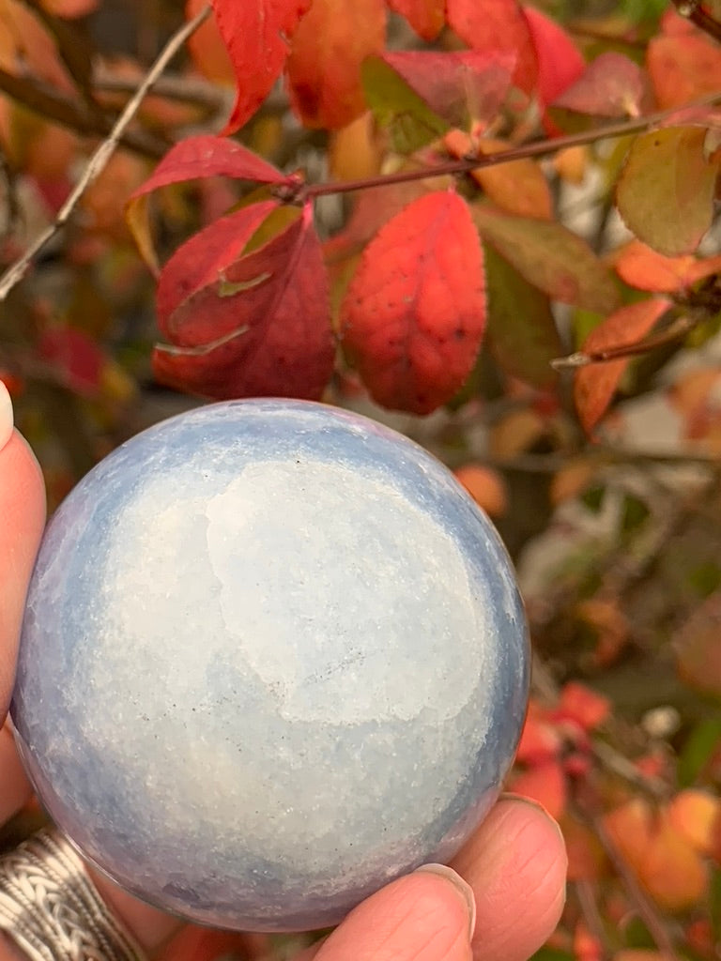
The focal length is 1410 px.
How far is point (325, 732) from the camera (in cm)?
18.3
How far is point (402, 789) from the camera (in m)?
0.19
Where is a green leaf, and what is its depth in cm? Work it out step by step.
Pixel: (550, 257)
Edge pixels: (471, 207), (617, 304)
Apparent size = sqrt((617 - 471)**2 + (304 - 207)**2) = 175 px
Physical size ~ 2.8 cm
Distance = focal length * physical size / apparent size = 1410 * 2.8 / 175 = 22.6 cm
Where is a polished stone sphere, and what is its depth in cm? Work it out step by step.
Pixel: (269, 665)
Edge pixels: (192, 919), (346, 415)
Apparent size = sqrt((346 - 192)**2 + (919 - 415)**2) = 527 px
Physical size ~ 7.1 cm
Distance = focal length * physical size / apparent size = 1410 * 7.1 / 527 = 19.0 cm
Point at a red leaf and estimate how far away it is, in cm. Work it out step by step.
Pixel: (417, 305)
Edge pixels: (400, 408), (438, 191)
Apparent size = sqrt((438 - 400)**2 + (408 - 191)**2) = 220 px
Physical size ~ 3.3 cm
Distance = focal length * physical size / apparent size = 1410 * 3.3 / 220 = 21.1 cm
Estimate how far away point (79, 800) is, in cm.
19.0
